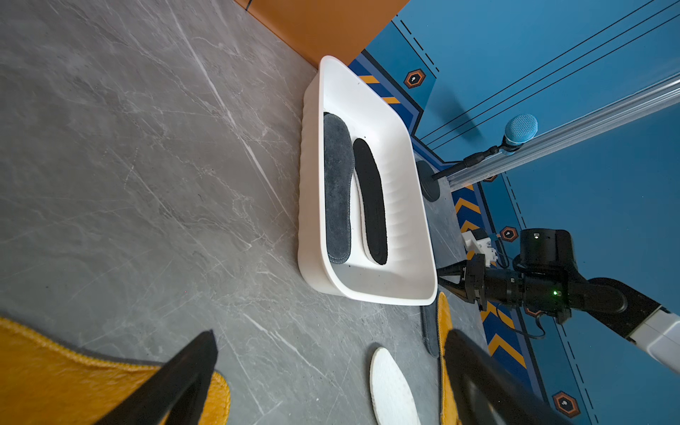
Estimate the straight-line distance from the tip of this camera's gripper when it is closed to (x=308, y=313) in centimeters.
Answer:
20.6

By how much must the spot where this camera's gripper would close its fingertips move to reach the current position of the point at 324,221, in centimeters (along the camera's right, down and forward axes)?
(-0.9, -3.8, 15.7)

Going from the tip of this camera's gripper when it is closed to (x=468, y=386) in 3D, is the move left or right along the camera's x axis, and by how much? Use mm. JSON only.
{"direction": "right", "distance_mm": 47}

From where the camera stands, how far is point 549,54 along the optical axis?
48.8 cm

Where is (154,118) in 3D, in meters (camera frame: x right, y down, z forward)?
(-0.179, -0.086, 0.240)

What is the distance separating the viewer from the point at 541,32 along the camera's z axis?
1.480 feet

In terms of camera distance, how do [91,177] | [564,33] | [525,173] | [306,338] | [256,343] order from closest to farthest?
1. [91,177]
2. [256,343]
3. [306,338]
4. [564,33]
5. [525,173]

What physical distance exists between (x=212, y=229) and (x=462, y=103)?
2.044ft

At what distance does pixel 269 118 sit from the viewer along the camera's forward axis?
0.345 m

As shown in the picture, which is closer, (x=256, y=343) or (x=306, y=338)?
(x=256, y=343)

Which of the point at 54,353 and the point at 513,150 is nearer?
the point at 54,353

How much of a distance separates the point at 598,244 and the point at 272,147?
0.786 metres

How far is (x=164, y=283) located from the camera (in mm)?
203

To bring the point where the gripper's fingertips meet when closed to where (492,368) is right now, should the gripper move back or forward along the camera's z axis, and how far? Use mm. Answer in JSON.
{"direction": "back", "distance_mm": 21}

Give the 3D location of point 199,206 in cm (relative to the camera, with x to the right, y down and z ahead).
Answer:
(-13.5, -0.2, 24.3)

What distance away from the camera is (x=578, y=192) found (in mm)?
628

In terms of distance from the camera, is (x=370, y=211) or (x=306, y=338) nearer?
(x=306, y=338)

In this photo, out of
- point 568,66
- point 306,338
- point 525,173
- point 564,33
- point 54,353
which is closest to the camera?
point 54,353

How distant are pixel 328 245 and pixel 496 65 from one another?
0.522 metres

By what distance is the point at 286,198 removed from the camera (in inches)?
12.59

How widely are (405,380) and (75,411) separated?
0.359 meters

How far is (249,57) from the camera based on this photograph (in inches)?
14.03

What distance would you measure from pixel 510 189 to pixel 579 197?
15.5 cm

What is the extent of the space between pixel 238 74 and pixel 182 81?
0.081 metres

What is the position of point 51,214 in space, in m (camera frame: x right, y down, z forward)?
(-0.203, 0.004, 0.172)

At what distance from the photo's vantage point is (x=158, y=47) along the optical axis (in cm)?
26.6

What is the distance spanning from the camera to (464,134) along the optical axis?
2.235 ft
